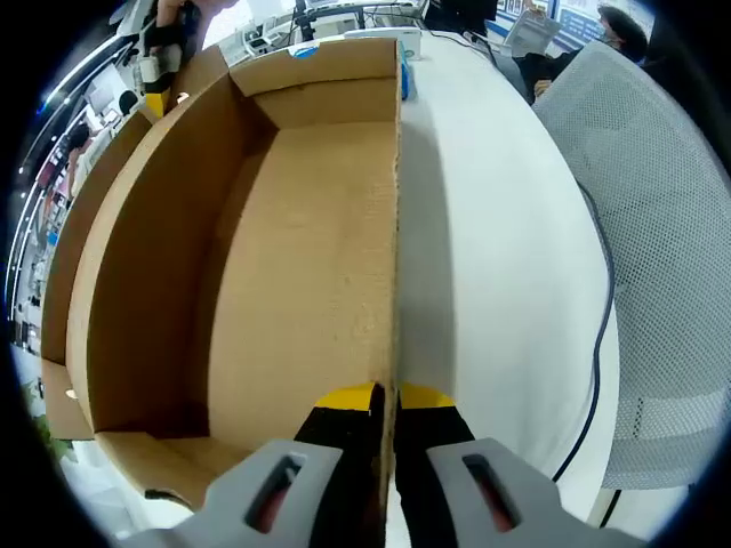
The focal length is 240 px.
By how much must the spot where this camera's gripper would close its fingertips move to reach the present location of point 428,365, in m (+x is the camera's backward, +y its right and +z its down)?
(-0.001, 0.030, -0.002)

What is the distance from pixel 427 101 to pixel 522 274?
214 millimetres

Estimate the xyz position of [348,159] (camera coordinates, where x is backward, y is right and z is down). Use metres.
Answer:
(-0.179, -0.025, -0.096)

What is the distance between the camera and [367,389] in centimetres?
9.1

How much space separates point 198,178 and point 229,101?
0.09 meters

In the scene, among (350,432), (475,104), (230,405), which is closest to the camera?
(350,432)

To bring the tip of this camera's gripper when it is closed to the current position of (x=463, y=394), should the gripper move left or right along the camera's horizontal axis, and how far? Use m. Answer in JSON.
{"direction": "right", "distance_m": 0.049}

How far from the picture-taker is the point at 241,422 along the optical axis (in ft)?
0.38

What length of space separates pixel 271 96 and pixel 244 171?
78 millimetres

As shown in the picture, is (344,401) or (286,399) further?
(286,399)

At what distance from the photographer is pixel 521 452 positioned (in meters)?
0.10

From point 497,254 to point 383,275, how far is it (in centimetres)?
7.7

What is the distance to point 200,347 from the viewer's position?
0.13 m

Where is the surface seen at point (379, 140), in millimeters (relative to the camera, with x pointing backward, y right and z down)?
(-186, 0, -119)

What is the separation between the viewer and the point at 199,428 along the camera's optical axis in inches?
4.39

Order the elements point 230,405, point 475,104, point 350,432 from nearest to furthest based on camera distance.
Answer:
point 350,432 < point 230,405 < point 475,104

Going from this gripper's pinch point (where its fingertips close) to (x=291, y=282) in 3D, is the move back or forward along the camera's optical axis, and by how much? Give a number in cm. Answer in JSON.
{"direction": "forward", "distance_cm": 2.2}

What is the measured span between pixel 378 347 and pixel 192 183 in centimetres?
17.9

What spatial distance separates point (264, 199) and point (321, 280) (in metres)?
0.09

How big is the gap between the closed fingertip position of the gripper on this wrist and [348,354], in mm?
17

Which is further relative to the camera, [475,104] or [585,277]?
[475,104]

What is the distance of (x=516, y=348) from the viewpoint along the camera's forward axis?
12.3cm

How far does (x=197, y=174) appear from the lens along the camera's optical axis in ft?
0.44

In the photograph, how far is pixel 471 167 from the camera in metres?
0.17

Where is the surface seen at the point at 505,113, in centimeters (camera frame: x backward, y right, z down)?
(-20.3, 14.5, -19.0)

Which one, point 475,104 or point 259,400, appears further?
point 475,104

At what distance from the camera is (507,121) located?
19.7cm
